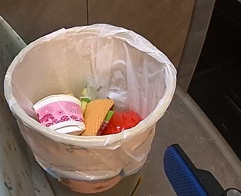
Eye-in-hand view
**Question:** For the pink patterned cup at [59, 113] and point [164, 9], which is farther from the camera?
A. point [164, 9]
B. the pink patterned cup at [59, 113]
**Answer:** A.

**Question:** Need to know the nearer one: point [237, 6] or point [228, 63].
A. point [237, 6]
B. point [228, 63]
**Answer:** A.

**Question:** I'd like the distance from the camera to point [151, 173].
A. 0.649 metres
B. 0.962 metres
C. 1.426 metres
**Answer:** B.

